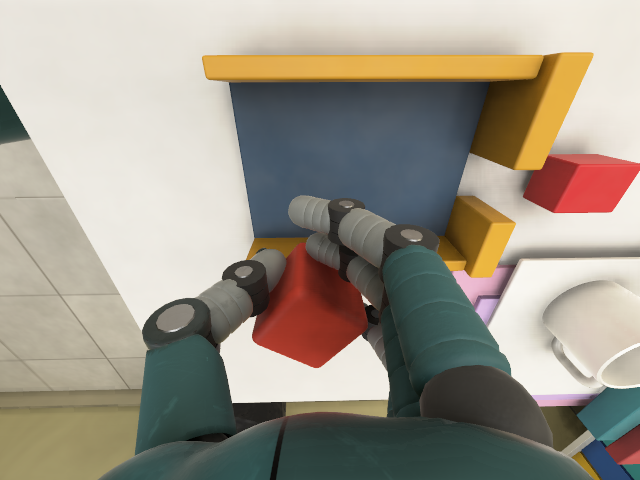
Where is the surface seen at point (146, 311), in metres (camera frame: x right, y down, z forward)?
(-0.221, 0.091, 0.313)

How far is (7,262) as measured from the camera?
1.19m

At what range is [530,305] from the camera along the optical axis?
11.41 inches

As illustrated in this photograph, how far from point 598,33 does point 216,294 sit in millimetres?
309

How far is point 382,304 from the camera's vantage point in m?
0.10

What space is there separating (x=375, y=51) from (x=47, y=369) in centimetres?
256.7

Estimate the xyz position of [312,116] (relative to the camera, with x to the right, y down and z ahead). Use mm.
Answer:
(-6, -99, 197)

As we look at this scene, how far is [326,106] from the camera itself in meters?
0.19

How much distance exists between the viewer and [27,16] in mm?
167

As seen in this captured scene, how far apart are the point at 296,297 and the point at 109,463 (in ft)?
7.32

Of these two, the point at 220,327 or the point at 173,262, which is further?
the point at 173,262

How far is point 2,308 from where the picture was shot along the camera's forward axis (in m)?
1.34

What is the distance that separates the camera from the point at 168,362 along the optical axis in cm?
7.7

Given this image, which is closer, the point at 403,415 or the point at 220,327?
the point at 403,415

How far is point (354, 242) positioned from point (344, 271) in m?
0.03

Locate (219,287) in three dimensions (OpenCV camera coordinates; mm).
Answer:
(-45, 21, 109)

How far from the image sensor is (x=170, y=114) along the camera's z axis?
199 millimetres

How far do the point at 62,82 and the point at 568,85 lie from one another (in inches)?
13.53

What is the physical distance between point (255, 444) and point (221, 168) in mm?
225

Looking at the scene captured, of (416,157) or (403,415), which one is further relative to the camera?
(416,157)

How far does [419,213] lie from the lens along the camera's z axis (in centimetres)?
24.4

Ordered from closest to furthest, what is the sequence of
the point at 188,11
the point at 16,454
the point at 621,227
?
the point at 188,11, the point at 621,227, the point at 16,454

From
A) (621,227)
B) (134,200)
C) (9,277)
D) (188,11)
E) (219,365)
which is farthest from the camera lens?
(9,277)
